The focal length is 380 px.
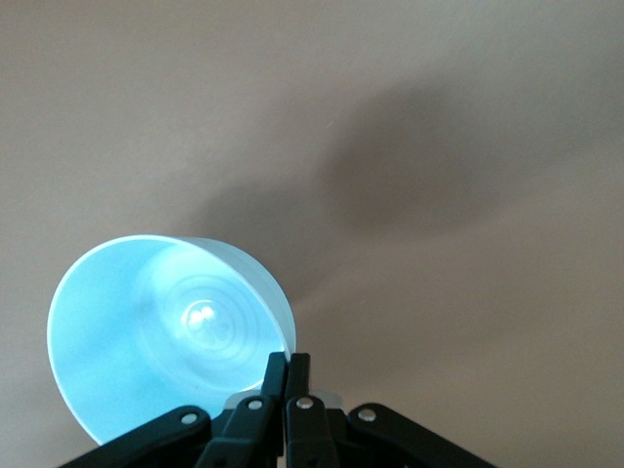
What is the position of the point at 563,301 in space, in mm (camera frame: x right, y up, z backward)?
(205, -55, -308)

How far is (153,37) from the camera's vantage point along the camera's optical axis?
288 millimetres

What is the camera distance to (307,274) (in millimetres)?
350

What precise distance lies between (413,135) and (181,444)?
246 millimetres

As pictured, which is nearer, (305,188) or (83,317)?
(83,317)

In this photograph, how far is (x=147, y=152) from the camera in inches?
12.98

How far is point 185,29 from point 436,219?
0.792 feet

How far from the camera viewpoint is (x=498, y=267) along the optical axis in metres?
0.31

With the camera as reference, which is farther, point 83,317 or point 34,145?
point 34,145

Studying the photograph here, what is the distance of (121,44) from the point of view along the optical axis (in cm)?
29.6

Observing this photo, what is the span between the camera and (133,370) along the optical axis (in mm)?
201

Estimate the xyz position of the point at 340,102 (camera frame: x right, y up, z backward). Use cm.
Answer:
(1.9, 9.8, -27.9)

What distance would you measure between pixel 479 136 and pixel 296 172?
140 mm

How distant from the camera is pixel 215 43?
0.920 ft

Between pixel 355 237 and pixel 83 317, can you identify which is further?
pixel 355 237

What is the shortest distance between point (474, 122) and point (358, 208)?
4.19 inches

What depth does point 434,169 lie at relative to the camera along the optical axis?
0.28m

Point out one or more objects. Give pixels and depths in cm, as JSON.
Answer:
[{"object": "blue bowl", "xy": [165, 331], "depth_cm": 20.6}]
